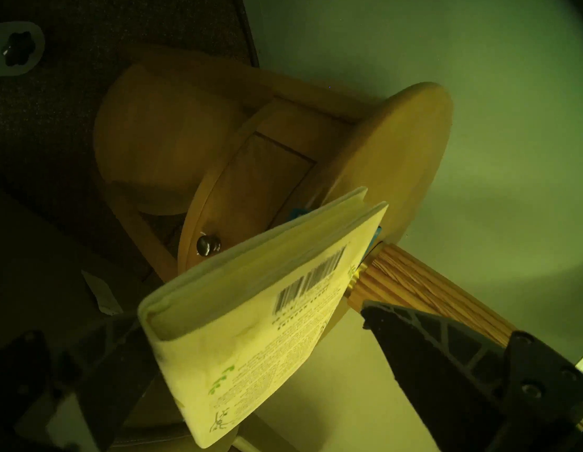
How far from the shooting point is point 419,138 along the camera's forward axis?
254 mm

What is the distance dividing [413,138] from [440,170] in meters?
0.42

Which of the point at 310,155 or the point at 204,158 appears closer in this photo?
the point at 310,155

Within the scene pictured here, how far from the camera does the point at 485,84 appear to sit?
0.39 m

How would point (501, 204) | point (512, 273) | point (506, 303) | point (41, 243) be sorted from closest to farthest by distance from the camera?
point (41, 243), point (501, 204), point (512, 273), point (506, 303)

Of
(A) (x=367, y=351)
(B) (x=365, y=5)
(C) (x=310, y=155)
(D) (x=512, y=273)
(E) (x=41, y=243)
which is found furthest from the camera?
(A) (x=367, y=351)

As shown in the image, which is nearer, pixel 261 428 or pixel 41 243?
pixel 41 243

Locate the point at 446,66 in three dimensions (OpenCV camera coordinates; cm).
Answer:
(28.3, -29.1, 42.3)

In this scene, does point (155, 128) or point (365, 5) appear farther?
point (155, 128)

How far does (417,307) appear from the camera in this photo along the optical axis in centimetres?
32.0

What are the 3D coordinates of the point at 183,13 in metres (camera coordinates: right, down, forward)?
(-0.256, -0.520, 0.538)

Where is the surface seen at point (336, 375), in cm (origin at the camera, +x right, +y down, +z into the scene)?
(19.5, 62.1, 101.1)

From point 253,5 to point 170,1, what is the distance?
224mm

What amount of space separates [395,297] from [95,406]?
346mm

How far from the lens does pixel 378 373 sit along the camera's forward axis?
1002 millimetres

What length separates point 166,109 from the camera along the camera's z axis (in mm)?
537

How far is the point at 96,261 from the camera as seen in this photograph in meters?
0.56

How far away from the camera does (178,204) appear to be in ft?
2.28

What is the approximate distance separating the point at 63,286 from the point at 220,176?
38.3cm

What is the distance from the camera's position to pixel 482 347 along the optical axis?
0.06 m

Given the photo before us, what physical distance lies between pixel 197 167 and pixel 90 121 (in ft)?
0.92

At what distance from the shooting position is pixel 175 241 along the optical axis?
0.86 meters

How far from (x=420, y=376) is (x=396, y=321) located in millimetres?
20
